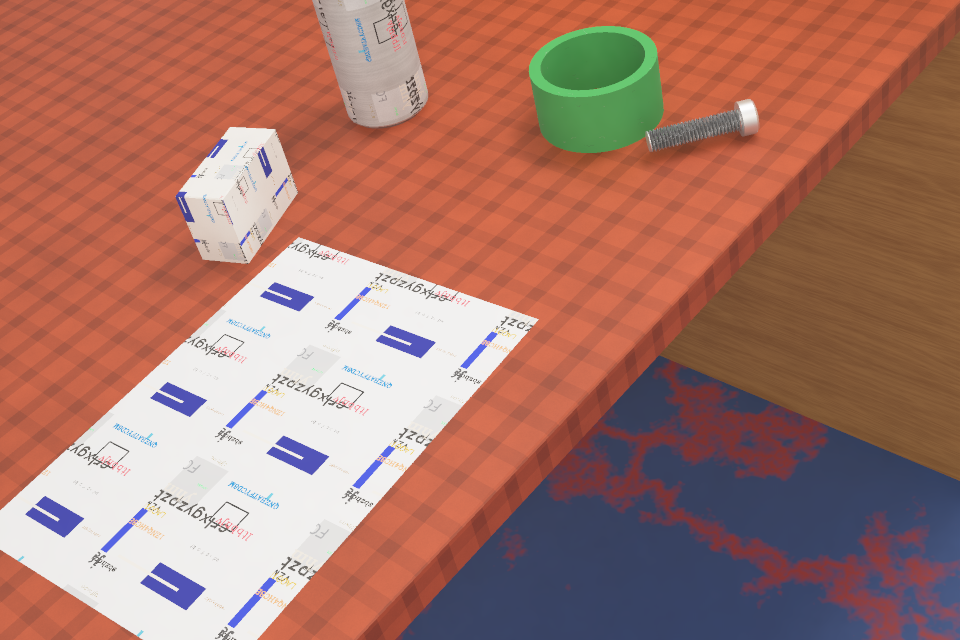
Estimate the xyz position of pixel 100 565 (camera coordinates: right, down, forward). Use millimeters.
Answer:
(-215, 139, 736)

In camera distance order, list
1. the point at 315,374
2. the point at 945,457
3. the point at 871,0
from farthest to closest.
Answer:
the point at 945,457, the point at 871,0, the point at 315,374

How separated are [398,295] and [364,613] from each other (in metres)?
0.250

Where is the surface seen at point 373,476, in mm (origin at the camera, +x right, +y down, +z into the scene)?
(-61, 90, 746)

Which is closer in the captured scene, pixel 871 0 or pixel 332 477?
pixel 332 477

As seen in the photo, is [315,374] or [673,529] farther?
[673,529]

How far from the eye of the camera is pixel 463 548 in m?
0.716

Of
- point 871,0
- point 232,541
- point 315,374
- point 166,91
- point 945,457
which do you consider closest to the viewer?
point 232,541

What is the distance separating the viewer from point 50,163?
107.2cm

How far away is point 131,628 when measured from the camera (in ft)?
2.292

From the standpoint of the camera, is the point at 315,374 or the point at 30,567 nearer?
the point at 30,567

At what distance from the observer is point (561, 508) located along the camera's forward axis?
5.283 ft

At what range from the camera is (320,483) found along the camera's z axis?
75.0 cm

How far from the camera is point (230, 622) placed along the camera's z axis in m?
0.689

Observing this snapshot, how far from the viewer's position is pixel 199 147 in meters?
1.045

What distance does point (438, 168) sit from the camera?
0.959m

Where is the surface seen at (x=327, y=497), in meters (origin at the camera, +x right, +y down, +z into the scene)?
(-0.087, 0.101, 0.741)

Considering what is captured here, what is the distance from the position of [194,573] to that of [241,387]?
0.143m

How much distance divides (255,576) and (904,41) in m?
0.613

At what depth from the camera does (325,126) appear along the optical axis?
103.1cm

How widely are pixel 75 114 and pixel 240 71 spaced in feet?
0.485

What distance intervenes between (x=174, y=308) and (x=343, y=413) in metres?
0.180

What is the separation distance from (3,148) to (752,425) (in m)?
0.969
